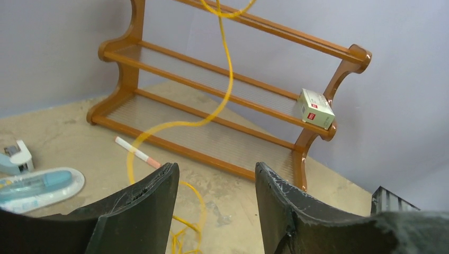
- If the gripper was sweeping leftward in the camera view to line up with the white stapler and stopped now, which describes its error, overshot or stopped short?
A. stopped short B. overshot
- A
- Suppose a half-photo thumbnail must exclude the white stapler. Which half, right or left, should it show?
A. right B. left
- A
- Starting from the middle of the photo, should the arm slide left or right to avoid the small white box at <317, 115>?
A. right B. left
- B
